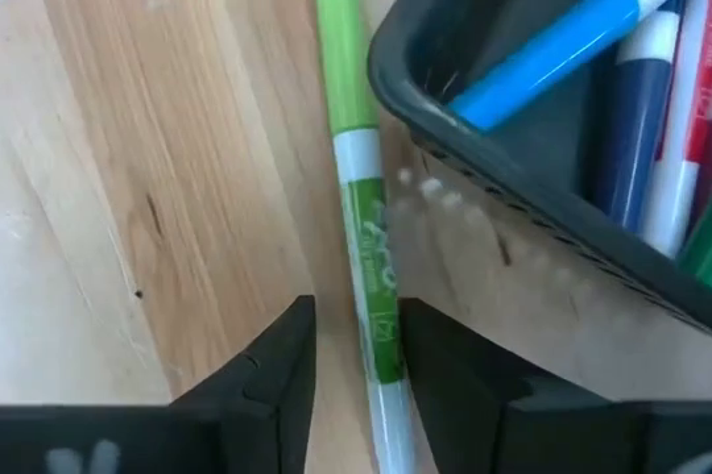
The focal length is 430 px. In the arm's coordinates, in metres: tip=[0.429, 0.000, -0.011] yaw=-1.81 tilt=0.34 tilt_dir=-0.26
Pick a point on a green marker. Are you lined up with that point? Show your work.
Green marker: pixel (367, 263)
Where the gripper would land: (360, 313)
Error right in the image: about 0.000 m
Error up in the image: about 0.013 m
Image right, in the arm's axes = (cos(yaw), sin(yaw)) = (cos(-1.81), sin(-1.81)) = (-0.237, -0.972)
Image up, in the arm's axes = (-sin(yaw), cos(yaw)) = (0.972, -0.237)
Move = error right * image right + error up * image up = 0.000 * (-0.237, -0.972) + 0.013 * (0.972, -0.237) = (0.013, -0.003) m
New position = tip + move = (0.429, 0.000) + (0.013, -0.003) = (0.442, -0.003) m
Length of the move = sqrt(0.013^2 + (-0.003)^2) = 0.013 m
Lined up (within 0.02 m)? 0.013 < 0.02, so yes
